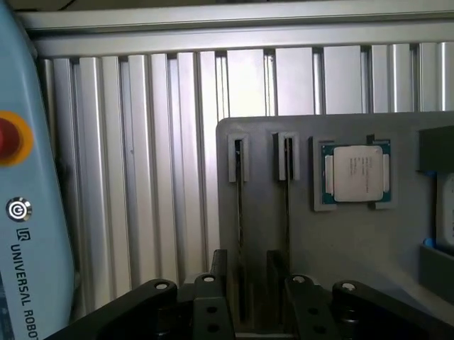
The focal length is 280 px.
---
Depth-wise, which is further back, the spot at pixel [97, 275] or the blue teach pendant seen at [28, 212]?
The spot at pixel [97, 275]

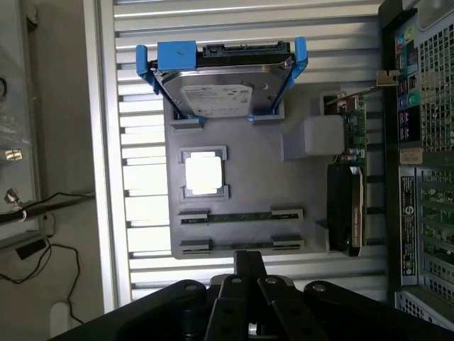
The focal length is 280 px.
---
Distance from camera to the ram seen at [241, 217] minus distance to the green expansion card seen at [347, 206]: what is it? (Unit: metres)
0.066 m

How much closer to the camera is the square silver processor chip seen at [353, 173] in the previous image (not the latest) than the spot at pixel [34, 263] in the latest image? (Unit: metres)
1.032 m

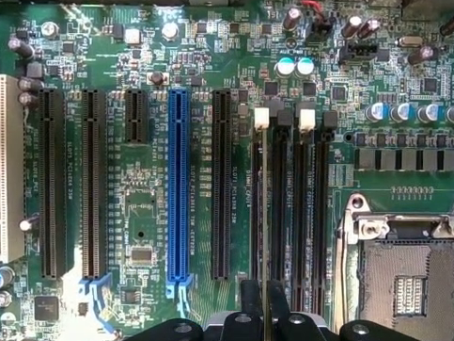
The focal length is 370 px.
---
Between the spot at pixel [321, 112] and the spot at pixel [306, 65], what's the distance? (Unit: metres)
0.024 m

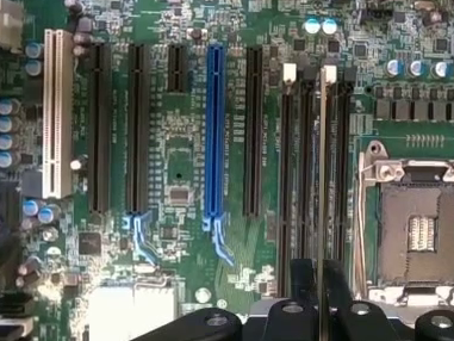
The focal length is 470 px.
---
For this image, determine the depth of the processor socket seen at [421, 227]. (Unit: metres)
0.254 m

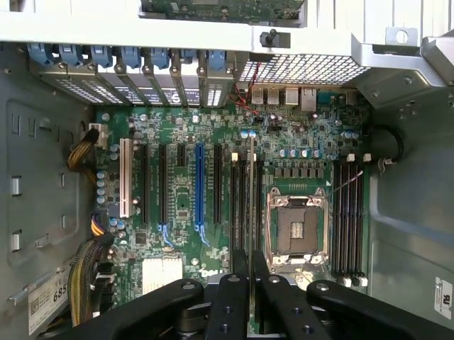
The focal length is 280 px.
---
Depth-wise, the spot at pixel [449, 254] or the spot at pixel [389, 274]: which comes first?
The spot at pixel [449, 254]

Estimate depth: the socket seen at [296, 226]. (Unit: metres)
0.332 m

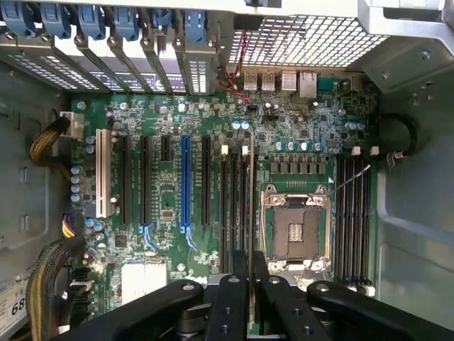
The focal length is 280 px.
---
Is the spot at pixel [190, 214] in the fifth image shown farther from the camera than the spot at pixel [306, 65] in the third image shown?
Yes

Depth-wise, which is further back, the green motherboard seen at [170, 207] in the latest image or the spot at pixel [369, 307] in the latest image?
The green motherboard seen at [170, 207] in the latest image

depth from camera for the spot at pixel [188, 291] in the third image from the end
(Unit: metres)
0.267 m

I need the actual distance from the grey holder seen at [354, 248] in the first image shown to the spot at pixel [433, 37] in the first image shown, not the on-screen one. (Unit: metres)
0.185 m

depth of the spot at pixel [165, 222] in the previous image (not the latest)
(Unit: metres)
0.311 m

